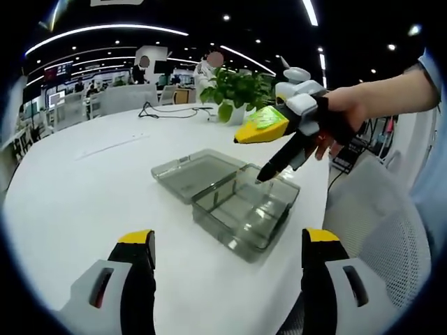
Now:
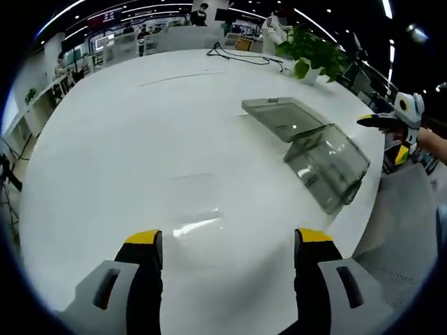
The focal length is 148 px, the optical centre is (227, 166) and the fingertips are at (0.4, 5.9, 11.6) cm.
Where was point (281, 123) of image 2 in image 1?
[186, 183]
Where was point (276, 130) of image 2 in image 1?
[180, 193]
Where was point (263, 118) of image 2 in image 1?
[167, 184]
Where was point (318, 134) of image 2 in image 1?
[231, 181]
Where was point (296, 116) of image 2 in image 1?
[210, 169]
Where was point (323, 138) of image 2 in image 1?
[240, 183]
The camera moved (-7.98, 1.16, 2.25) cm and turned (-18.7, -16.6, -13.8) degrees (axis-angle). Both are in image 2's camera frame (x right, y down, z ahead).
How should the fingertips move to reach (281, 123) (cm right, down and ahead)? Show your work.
Same point in image 1: (186, 183)
Lens distortion: too large to triangulate
Estimated depth ~ 22.8 cm
Right of the camera ~ 9.0 cm
Down from the camera ~ -7.3 cm
Offset = (right, down, depth) - fingertips = (9.0, -7.3, 22.8) - (0.4, 5.9, 11.6) = (8.6, -13.2, 11.2) cm
Would closing now pinch that exact spot? no
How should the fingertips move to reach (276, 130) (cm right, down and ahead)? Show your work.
Same point in image 1: (180, 193)
Lens distortion: too large to triangulate
Estimated depth ~ 20.1 cm
Right of the camera ~ 7.2 cm
Down from the camera ~ -5.3 cm
Offset = (right, down, depth) - fingertips = (7.2, -5.3, 20.1) - (0.4, 5.9, 11.6) = (6.8, -11.2, 8.5) cm
Would closing now pinch that exact spot? no
